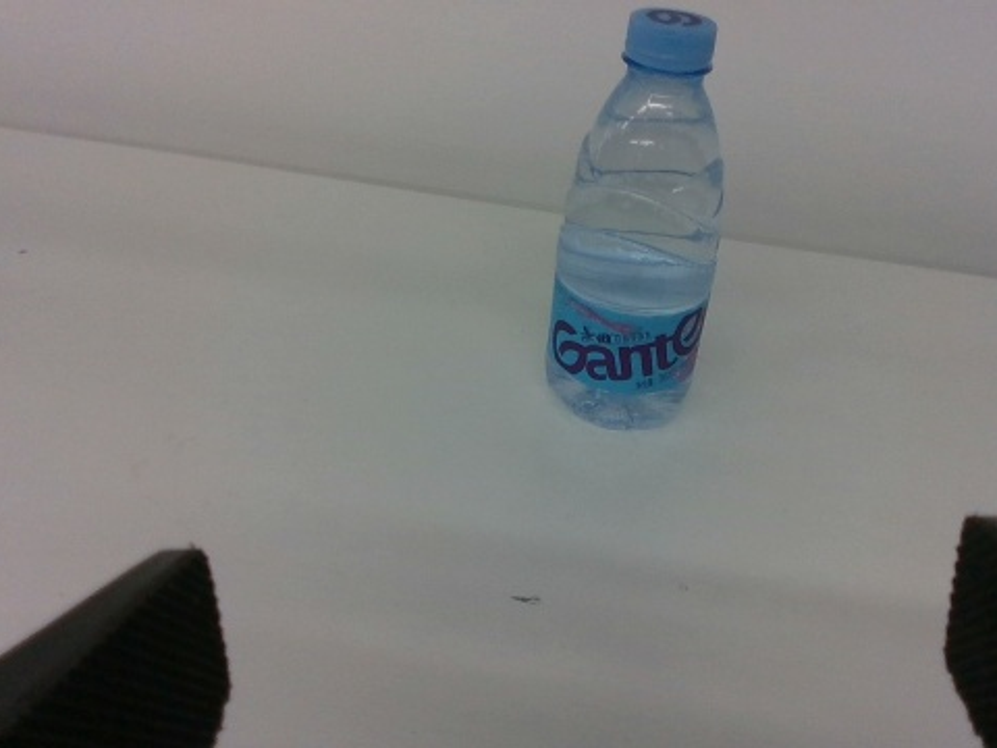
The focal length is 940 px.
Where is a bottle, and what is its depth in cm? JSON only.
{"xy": [638, 242], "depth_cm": 34.3}
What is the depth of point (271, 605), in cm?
30.2
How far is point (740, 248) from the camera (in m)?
0.566
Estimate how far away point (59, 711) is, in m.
0.091
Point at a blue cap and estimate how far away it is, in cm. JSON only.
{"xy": [669, 34], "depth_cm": 30.3}
